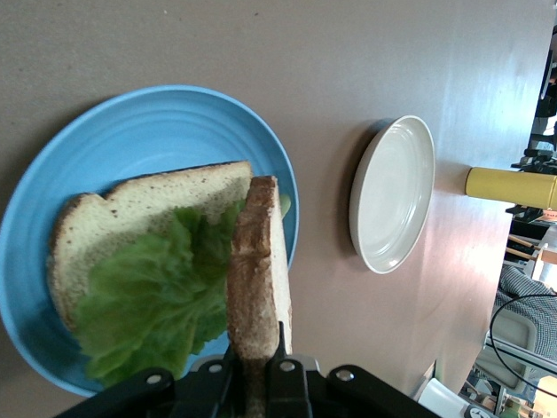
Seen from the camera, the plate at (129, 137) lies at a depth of 200 mm.
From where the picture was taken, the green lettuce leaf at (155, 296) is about 198 mm away.
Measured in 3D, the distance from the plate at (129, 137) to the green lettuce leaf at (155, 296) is 94 mm.
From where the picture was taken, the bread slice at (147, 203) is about 207 mm away.
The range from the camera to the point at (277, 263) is 166 mm.
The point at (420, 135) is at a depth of 452 mm.
